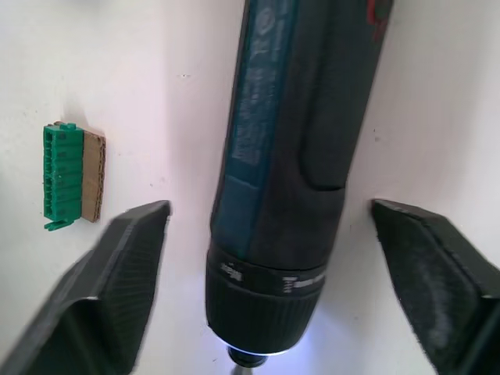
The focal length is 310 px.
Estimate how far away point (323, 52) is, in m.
0.07
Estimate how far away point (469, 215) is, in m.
0.09
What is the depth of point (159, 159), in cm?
13.7
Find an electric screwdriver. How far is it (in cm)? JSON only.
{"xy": [308, 54], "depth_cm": 6.9}
